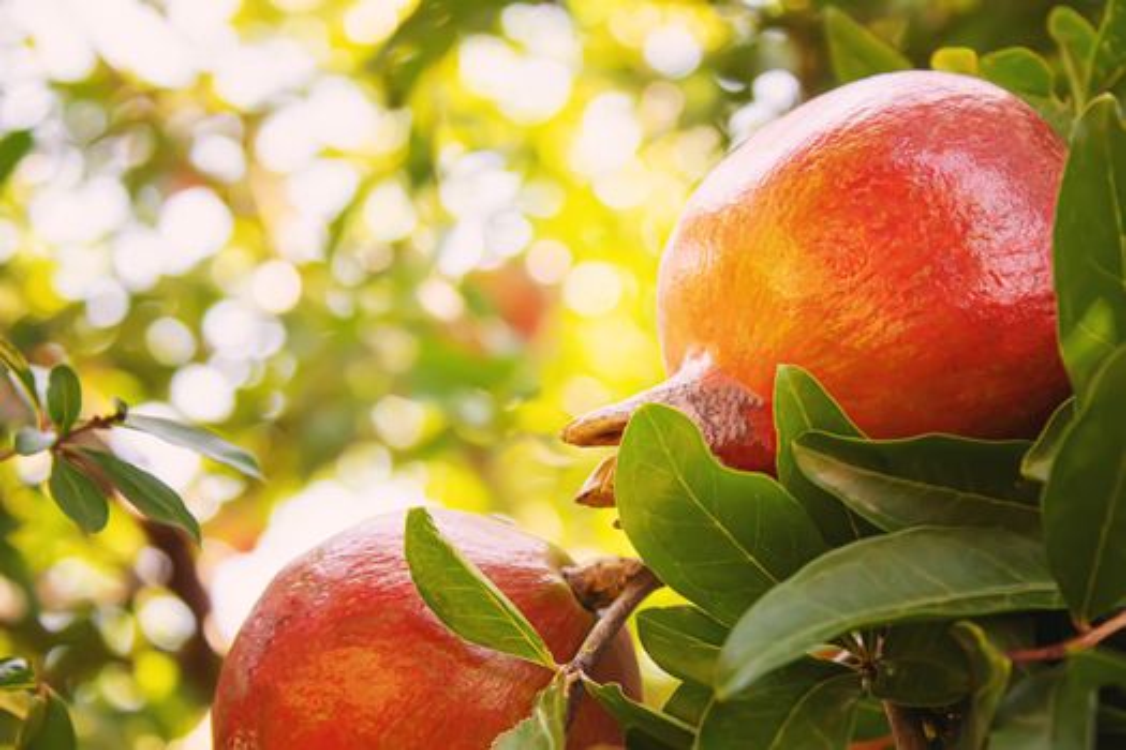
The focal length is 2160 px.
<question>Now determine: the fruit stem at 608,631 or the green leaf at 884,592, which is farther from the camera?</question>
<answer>The fruit stem</answer>
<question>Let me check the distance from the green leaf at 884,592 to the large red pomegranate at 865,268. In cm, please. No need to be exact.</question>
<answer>8 cm</answer>
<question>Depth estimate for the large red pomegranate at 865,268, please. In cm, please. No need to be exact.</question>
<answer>41 cm</answer>
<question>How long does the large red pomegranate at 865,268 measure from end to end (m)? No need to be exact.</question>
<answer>0.11 m</answer>
